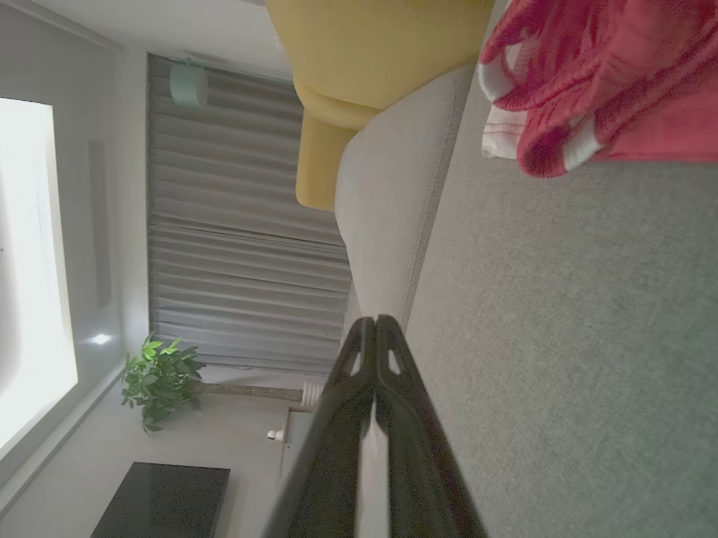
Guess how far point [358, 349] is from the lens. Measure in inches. Approx. 3.6 in.
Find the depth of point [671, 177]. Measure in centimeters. Approx. 12.9 cm.
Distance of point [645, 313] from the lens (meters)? Approx. 0.129 m.
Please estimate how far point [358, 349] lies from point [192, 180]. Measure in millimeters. Approx. 3894 mm.
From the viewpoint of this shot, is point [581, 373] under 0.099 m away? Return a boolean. False
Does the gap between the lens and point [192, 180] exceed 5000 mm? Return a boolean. False
